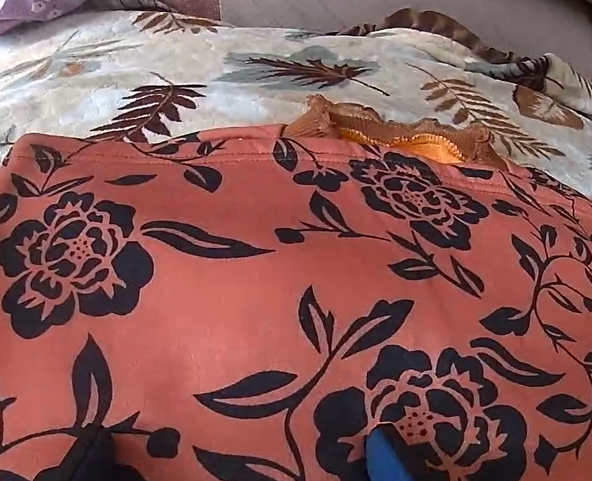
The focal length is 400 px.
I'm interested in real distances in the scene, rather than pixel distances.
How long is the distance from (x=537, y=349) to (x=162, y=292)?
0.149 m

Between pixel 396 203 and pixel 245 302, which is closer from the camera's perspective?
pixel 245 302

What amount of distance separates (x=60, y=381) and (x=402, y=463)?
107 millimetres

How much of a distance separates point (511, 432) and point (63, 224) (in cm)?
19.3

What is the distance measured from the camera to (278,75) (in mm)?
330

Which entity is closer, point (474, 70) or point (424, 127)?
point (424, 127)

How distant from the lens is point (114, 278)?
0.133 meters

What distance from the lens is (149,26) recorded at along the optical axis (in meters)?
0.411

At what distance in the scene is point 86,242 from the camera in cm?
14.5

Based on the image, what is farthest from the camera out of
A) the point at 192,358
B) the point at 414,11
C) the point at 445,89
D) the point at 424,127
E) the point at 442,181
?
the point at 414,11

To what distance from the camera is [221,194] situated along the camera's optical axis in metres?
0.175

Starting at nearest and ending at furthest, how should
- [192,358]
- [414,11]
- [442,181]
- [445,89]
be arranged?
[192,358], [442,181], [445,89], [414,11]

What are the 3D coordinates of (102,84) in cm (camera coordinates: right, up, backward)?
(-15.3, 13.9, -28.5)

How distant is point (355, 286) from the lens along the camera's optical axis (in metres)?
0.140

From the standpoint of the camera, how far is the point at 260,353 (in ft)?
0.389

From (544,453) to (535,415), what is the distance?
0.049ft

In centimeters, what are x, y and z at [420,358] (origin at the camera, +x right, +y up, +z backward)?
(4.3, -3.8, -12.5)

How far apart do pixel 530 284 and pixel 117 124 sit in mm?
274

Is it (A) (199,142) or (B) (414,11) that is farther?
(B) (414,11)

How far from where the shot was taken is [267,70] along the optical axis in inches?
13.25

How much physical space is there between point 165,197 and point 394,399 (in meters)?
0.126

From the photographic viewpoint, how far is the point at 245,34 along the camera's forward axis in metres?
0.418

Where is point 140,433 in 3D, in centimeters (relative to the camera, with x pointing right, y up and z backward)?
(-4.4, -5.5, -9.7)
